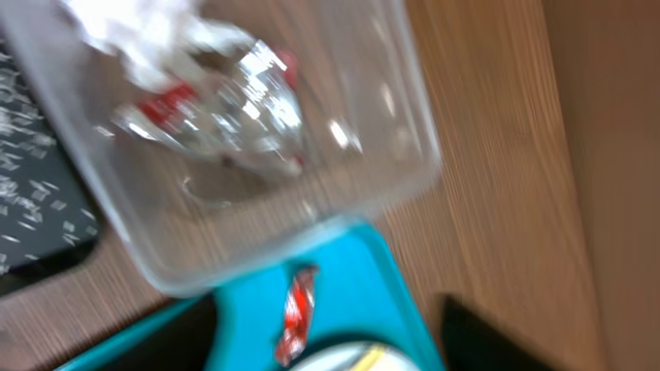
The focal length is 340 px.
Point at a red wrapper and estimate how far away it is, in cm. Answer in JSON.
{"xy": [299, 307], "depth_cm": 29.6}
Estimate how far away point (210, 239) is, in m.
0.27
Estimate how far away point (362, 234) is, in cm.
30.6
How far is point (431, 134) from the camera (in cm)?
21.0
